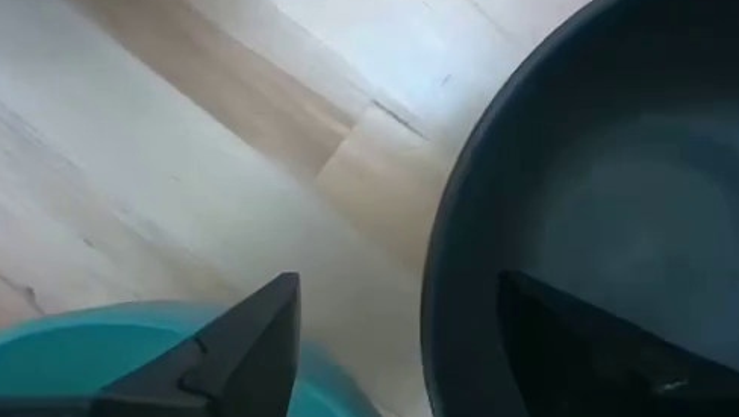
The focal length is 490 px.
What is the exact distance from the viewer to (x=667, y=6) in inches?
4.38

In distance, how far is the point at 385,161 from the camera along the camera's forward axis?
17.1 centimetres

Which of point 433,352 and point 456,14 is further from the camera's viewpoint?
point 456,14

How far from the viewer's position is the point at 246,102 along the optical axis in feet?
0.561

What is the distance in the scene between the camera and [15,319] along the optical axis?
18.2 cm

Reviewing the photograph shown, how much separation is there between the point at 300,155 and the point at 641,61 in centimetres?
10.6

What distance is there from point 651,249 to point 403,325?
85mm

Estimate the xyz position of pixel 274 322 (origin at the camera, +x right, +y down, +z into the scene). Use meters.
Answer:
(-0.016, 0.019, 0.081)

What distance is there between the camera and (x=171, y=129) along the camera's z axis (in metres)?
0.173

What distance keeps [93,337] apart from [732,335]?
196 mm

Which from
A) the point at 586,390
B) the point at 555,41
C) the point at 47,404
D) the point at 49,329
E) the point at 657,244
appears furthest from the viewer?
the point at 657,244

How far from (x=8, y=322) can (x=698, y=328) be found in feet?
0.809

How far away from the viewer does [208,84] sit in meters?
0.171

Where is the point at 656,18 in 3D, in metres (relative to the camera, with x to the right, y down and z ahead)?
(0.066, -0.044, 0.115)

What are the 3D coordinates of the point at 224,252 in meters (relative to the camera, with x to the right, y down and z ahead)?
(-0.052, 0.016, 0.176)

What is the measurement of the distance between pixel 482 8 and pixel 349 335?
0.122 meters

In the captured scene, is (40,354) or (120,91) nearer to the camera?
(40,354)

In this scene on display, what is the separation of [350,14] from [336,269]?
0.290 ft

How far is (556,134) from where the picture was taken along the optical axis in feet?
0.474

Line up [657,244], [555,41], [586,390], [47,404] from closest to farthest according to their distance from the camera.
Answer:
[47,404] < [586,390] < [555,41] < [657,244]

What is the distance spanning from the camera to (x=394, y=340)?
0.177m

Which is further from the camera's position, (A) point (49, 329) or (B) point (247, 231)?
(B) point (247, 231)

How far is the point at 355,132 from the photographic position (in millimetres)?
171
